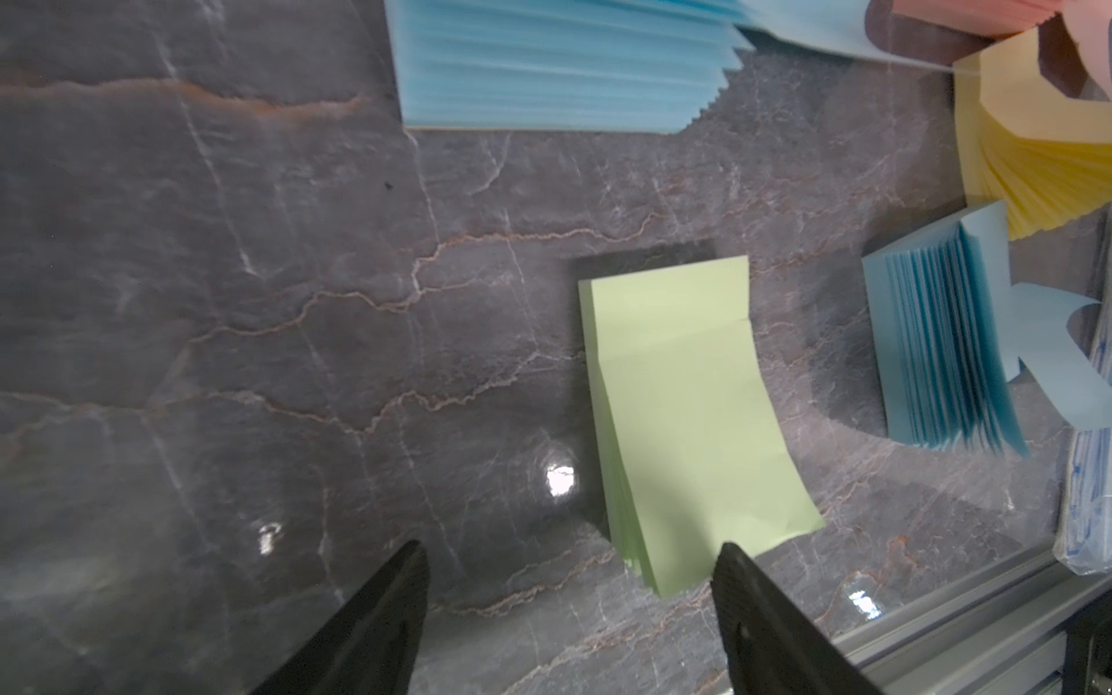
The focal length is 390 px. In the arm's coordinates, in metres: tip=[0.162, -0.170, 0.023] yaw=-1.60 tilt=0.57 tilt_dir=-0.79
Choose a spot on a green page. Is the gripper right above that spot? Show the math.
Green page: pixel (701, 479)
Where the gripper would land: (543, 532)
Error right in the image ≈ 0.038 m
Error up in the image ≈ 0.015 m
Image right, in the arm's axes = (cos(yaw), sin(yaw)) = (cos(-1.60), sin(-1.60)) = (-0.029, -1.000)
Image up, in the arm's axes = (-sin(yaw), cos(yaw)) = (1.000, -0.029)
Move = error right · image right + error up · image up = 0.038 · (-0.029, -1.000) + 0.015 · (1.000, -0.029) = (0.014, -0.038) m
Goal = tip + move = (0.162, -0.170) + (0.014, -0.038) = (0.176, -0.208) m
Length of the move = √(0.014² + (-0.038)²) = 0.040 m
Lined up (within 0.02 m)? 0.040 ≥ 0.02, so no
